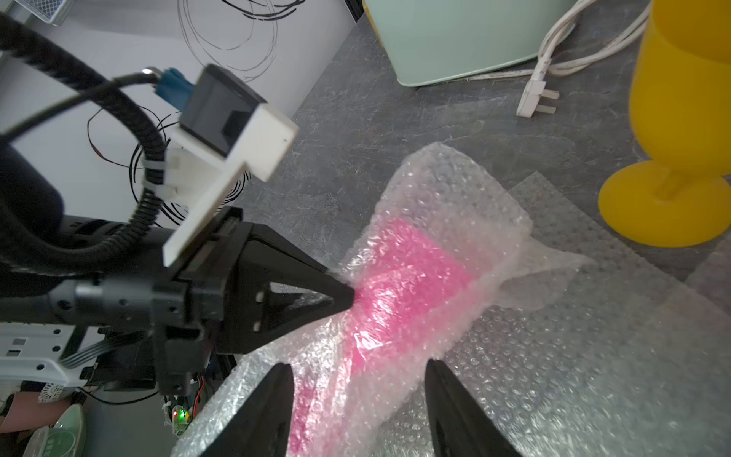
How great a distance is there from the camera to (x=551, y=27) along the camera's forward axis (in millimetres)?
275

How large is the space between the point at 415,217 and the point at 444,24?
0.259 metres

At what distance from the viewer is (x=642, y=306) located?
0.190 metres

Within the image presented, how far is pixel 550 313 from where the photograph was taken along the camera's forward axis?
0.714 ft

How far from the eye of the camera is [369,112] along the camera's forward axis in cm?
46.3

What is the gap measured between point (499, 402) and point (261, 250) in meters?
0.222

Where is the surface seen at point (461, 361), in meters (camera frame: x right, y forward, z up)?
(0.096, 0.239, -0.117)

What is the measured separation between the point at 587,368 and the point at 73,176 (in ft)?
2.624

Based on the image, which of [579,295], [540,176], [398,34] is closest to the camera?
[579,295]

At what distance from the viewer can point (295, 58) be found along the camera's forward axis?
0.635 metres

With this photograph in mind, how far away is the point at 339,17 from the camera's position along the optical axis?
0.661 meters

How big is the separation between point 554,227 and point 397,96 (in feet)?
1.019

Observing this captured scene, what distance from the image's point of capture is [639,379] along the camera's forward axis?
17.7 centimetres

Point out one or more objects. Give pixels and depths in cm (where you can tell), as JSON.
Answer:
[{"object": "yellow goblet", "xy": [672, 151]}, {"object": "mint toaster", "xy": [455, 39], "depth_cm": 31.2}, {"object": "bubble wrap tube", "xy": [446, 206]}, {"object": "pink goblet", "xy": [398, 284], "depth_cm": 17.4}]

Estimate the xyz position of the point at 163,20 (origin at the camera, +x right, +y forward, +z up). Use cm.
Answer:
(-37.0, 48.3, 36.7)

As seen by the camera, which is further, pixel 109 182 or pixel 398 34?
pixel 109 182

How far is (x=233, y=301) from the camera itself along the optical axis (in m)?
0.143

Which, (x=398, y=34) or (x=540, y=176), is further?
(x=398, y=34)
